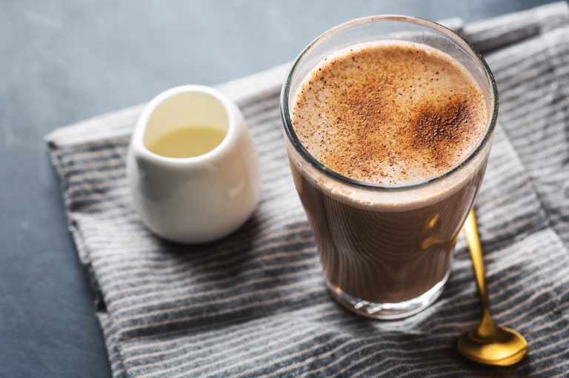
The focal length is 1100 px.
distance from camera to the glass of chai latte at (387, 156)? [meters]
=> 0.436 meters
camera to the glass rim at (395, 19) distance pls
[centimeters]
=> 45.7 centimeters
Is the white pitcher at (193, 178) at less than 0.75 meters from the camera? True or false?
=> True
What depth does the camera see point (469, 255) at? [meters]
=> 0.525 meters
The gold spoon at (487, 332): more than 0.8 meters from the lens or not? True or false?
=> False
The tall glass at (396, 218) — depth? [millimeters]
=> 434 millimeters
